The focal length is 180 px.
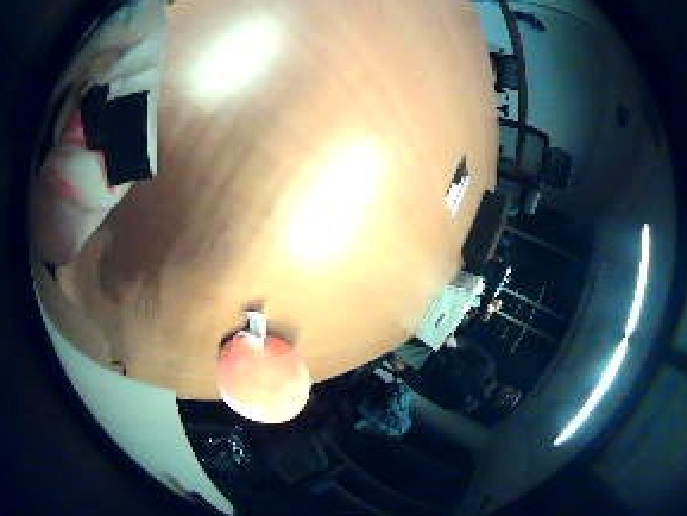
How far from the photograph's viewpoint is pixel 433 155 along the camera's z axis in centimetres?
29.8

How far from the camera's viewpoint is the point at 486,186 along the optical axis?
0.813m

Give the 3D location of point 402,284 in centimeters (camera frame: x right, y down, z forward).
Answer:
(16.5, 7.7, 48.8)

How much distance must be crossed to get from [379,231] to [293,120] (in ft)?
0.709

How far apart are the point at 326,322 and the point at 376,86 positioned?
382mm

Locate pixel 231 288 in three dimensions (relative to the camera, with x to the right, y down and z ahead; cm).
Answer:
(-12.3, 3.9, 18.1)

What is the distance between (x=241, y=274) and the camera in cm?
18.0

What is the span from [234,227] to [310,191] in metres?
0.087

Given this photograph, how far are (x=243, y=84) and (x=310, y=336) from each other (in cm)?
36.8

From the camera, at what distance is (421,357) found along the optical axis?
1241 millimetres

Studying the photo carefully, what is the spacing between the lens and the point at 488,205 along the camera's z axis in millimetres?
773

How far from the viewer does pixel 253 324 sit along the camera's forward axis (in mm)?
190

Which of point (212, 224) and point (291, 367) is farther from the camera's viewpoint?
point (291, 367)

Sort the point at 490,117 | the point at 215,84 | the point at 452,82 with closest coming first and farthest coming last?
the point at 215,84, the point at 452,82, the point at 490,117

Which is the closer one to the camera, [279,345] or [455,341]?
[279,345]

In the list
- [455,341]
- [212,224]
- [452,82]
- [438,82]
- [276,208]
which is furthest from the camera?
[455,341]

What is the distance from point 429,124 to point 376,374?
7.619ft

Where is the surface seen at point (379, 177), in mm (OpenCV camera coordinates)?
(52, -114, 233)

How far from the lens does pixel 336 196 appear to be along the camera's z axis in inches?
8.09

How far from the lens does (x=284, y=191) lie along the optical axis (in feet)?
0.536

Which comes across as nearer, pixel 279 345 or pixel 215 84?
pixel 215 84

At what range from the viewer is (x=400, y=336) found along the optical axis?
79.9 cm

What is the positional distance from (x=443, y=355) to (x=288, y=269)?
168.2 centimetres
